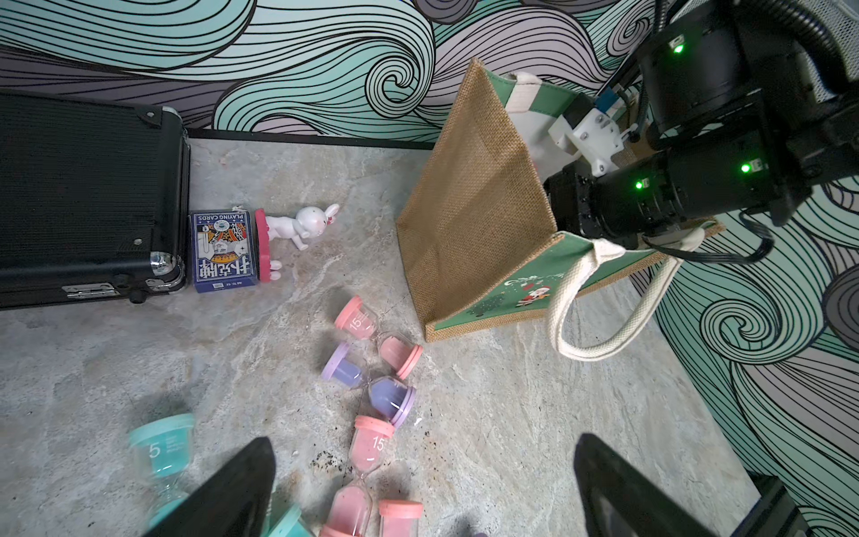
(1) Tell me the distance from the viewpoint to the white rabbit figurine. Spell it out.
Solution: thirty-eight centimetres
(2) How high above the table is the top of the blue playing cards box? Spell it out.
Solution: two centimetres
